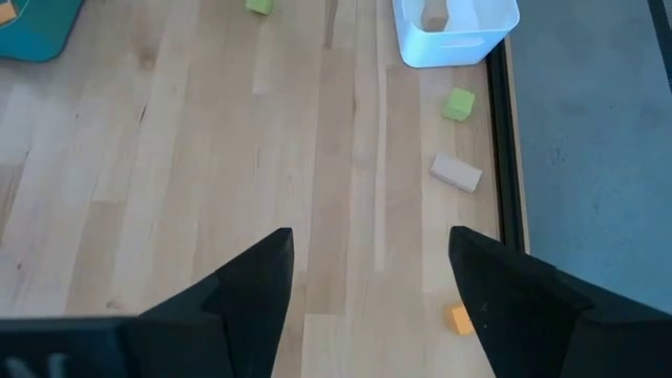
Q1. Say how far the tool tip is from the green block at (458, 104). [inches]
A1. 15.5 in

Q2. What lateral offset do the fingertips have to make up to be aligned with the orange block at (458, 321)? [inches]
A2. right: 5.2 in

Q3. In the gripper frame, how far must I translate up or down so I'm aligned with the orange block at (458, 321)? [inches]
A3. down: 8.9 in

Q4. Going 10 in along the direction the fingers point: short of the orange block at (458, 321) still? (Y/N)
A4. N

